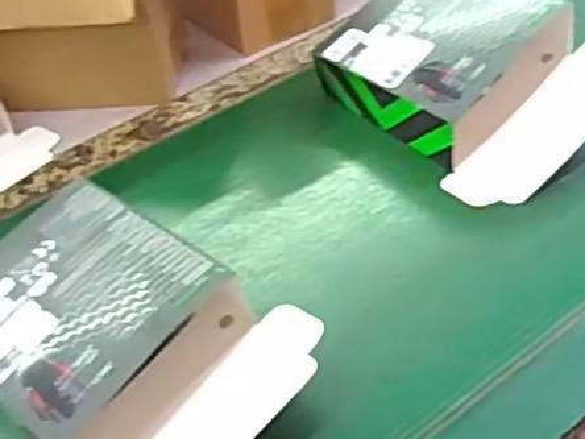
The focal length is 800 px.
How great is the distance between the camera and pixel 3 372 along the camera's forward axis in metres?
0.51

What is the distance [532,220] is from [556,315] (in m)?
0.10

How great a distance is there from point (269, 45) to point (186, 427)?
51.2 cm

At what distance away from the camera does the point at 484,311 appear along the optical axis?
61.0cm

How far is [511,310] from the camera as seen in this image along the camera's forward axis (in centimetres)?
60.9

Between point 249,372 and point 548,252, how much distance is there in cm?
27.1

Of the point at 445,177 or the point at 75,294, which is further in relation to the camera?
the point at 445,177

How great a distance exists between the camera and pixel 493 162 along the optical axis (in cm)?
70.5

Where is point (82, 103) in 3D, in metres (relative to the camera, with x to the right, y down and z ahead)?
(-0.208, -0.115, 0.794)

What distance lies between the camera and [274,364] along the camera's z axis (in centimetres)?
51.5

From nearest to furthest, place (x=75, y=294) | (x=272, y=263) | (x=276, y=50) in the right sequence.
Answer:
(x=75, y=294) < (x=272, y=263) < (x=276, y=50)

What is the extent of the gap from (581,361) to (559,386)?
0.03 m

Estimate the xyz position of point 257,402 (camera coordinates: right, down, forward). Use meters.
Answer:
(-0.022, 0.116, 0.504)

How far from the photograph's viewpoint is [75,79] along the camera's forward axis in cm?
77.7

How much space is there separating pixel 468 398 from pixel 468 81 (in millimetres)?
287

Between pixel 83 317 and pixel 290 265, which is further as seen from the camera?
pixel 290 265

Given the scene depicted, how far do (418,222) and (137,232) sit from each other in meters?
0.25

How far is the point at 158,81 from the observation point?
2.683 ft

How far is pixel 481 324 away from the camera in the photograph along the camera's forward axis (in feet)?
1.97

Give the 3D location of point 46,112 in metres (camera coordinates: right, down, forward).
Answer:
(-0.254, -0.110, 0.828)

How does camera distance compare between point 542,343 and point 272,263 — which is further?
point 272,263

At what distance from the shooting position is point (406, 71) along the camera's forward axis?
729mm

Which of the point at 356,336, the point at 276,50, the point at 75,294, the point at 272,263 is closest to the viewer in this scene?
the point at 75,294
